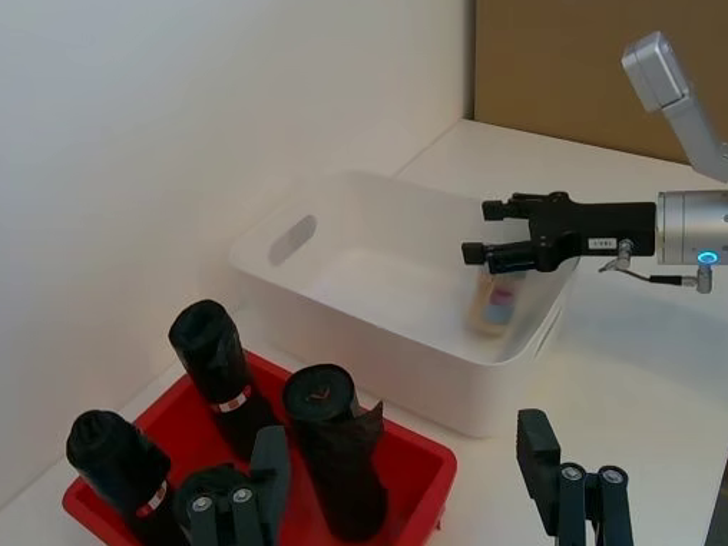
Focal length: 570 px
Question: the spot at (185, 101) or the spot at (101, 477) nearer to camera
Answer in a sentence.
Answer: Between the spot at (185, 101) and the spot at (101, 477), the lens is nearest to the spot at (101, 477).

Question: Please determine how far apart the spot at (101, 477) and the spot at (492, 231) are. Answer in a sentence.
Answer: Measured in 3D, the distance from the spot at (101, 477) to the spot at (492, 231) is 16.0 inches.

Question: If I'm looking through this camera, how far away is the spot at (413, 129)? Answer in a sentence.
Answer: Seen from the camera, the spot at (413, 129) lies at a depth of 33.9 inches.

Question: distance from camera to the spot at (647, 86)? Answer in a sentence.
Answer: The spot at (647, 86) appears at a camera distance of 14.3 inches.

